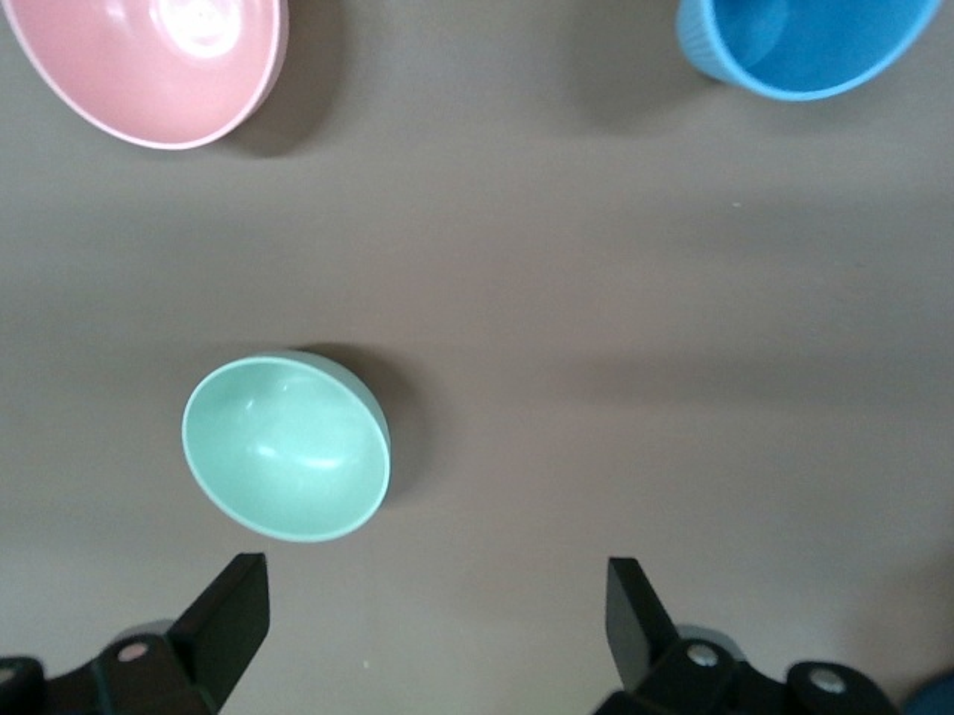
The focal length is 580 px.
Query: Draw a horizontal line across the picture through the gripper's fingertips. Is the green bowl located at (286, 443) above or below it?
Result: Above.
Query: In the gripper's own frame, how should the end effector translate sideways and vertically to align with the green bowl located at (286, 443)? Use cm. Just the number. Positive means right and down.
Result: [-12.7, 3.0]
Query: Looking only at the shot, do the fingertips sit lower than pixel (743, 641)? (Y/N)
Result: N.
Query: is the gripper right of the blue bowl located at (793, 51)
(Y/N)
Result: N.
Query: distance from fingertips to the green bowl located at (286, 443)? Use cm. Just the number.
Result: 28.3
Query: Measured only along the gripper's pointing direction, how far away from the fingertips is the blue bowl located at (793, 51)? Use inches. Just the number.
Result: 5.4
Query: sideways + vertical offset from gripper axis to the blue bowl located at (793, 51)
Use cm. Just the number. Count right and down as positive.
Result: [16.5, -19.6]
